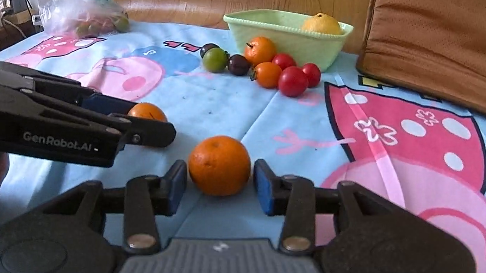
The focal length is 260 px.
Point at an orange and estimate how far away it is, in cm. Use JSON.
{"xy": [220, 161], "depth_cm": 12.7}
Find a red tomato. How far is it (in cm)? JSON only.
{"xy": [292, 83], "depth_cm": 24.9}
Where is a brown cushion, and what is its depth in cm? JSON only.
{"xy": [435, 36], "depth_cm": 32.8}
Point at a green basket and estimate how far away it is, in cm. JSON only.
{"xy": [319, 49], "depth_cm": 29.2}
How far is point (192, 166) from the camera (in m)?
0.132
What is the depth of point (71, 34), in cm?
48.3
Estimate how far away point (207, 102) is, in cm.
25.0
